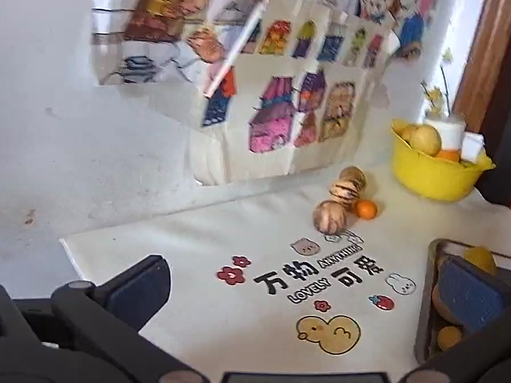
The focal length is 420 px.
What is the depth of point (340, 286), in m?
0.485
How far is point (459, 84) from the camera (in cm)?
85.1
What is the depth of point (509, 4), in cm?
74.9
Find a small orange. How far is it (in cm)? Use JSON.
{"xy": [364, 208], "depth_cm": 64.7}
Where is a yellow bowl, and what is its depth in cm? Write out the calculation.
Location: (431, 177)
Endpoints: (392, 160), (477, 180)
Span in pixels = √((477 − 392)² + (180 − 160)²) = 87 px
Real span ≈ 16.7 cm
Depth = focal length × real span ÷ span in pixels = 420 × 16.7 ÷ 87 = 80.6 cm
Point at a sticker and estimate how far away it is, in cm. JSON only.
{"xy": [336, 336], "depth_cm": 40.5}
